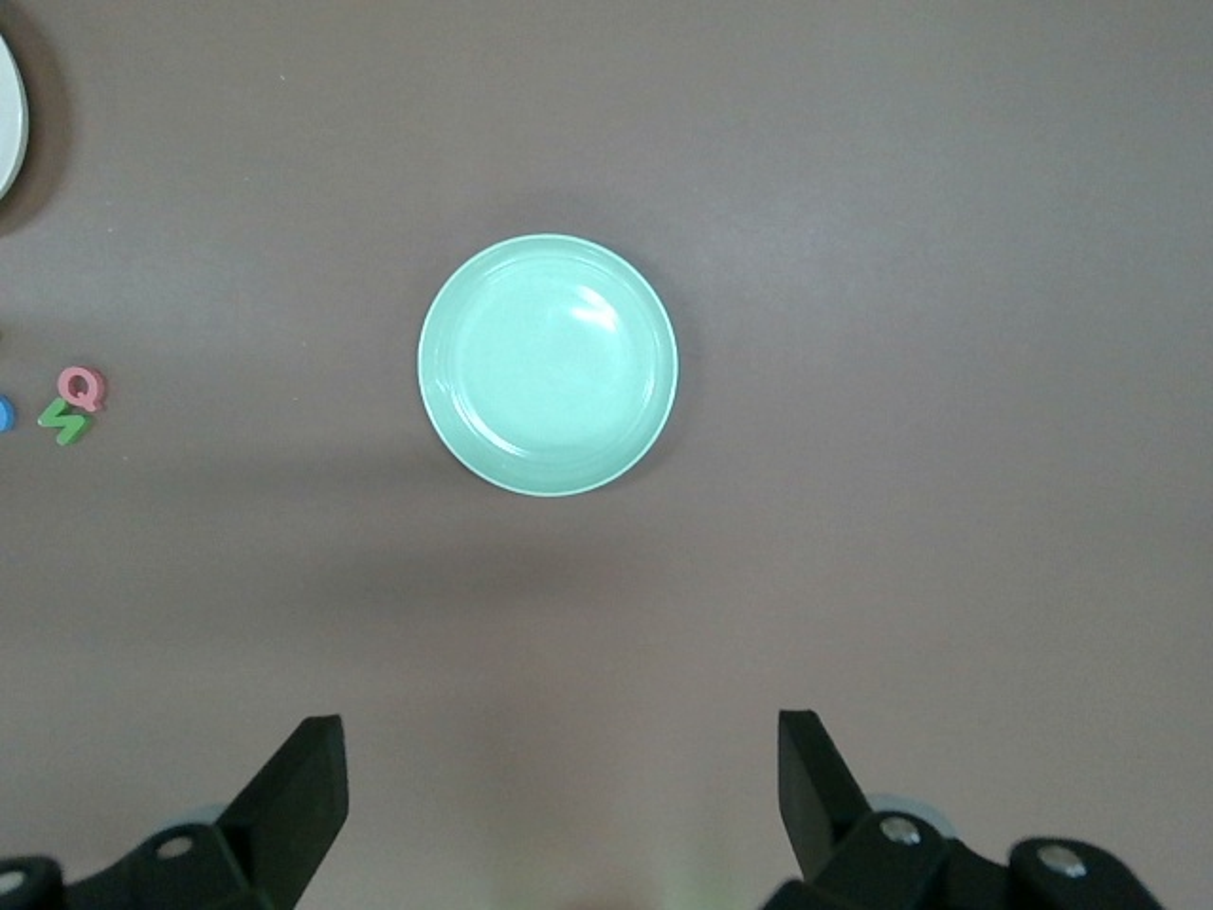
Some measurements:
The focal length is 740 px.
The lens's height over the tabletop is 22.9 inches.
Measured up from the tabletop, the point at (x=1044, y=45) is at 0.0 inches.
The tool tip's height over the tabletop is 16.9 inches.
